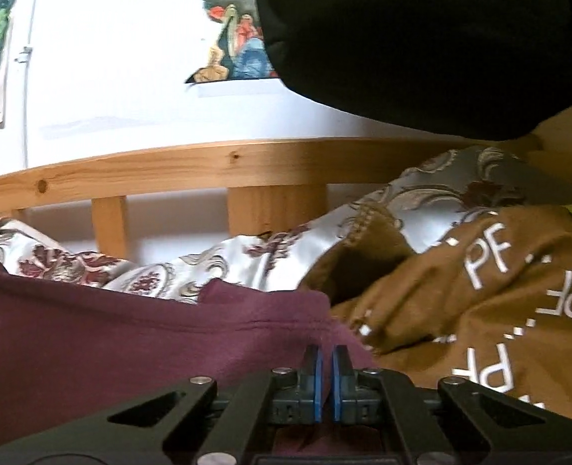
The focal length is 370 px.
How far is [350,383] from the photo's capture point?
97 millimetres

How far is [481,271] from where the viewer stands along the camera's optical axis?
173 mm

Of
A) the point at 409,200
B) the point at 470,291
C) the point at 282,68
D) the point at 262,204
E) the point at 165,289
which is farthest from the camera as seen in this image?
the point at 262,204

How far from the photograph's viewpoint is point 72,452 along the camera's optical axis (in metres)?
0.051

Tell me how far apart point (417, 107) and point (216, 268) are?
0.270 meters

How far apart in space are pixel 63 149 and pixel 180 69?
22.3 cm

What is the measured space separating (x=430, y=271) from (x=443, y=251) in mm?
13

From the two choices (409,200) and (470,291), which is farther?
(409,200)

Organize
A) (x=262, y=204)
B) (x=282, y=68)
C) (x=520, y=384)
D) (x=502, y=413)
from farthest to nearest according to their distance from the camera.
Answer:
(x=262, y=204) > (x=282, y=68) > (x=520, y=384) > (x=502, y=413)

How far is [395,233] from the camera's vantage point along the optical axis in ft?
0.662

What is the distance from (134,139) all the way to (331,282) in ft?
1.376

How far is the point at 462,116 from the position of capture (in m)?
0.212

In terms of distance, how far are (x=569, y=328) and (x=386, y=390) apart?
0.474ft

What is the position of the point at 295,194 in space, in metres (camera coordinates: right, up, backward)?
(0.010, 0.045, -0.446)

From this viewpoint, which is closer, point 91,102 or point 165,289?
point 165,289

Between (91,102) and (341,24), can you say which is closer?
(341,24)

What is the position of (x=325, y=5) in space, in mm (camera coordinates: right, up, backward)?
(18, 130, -184)

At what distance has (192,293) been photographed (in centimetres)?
36.1

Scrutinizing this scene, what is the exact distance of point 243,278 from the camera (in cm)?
36.8

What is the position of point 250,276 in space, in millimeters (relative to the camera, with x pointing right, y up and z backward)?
(-34, -42, -356)

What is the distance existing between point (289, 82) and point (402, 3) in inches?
3.98

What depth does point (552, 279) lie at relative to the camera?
0.513ft

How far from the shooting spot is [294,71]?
0.753 feet
